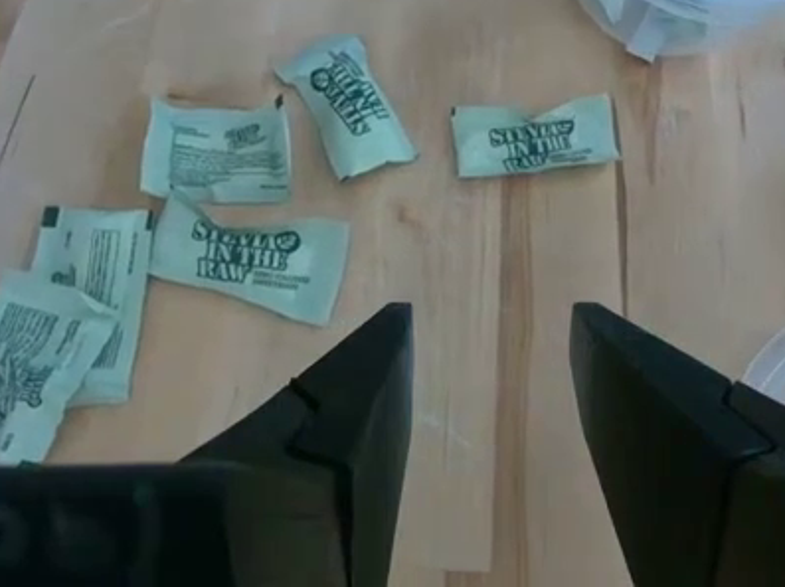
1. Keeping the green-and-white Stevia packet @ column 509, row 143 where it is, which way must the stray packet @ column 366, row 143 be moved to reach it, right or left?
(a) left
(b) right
(b) right
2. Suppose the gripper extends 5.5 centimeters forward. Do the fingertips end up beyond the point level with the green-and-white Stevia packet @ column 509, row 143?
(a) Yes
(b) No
(b) No
